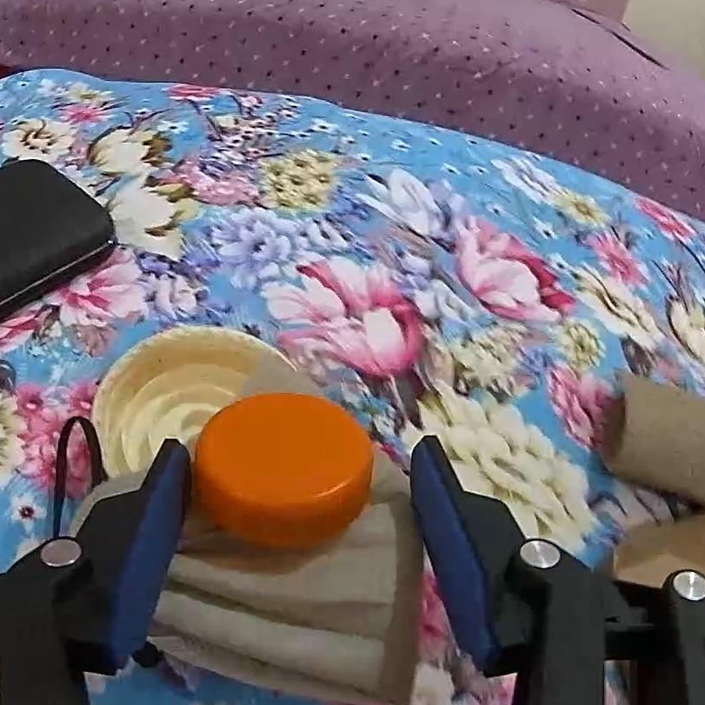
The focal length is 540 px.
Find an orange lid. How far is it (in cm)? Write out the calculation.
Position in the image: (281, 470)
Edge pixels: (194, 461), (371, 477)
Size in pixels = √((371 - 194)² + (477 - 461)²) = 178 px
Physical size ≈ 3.7 cm
Depth = focal length × physical size / size in pixels = 540 × 3.7 / 178 = 11.2 cm
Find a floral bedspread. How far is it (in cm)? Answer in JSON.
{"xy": [464, 289], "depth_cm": 21.3}
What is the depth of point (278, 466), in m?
0.108
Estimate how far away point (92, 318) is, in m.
0.180
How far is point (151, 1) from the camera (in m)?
0.777
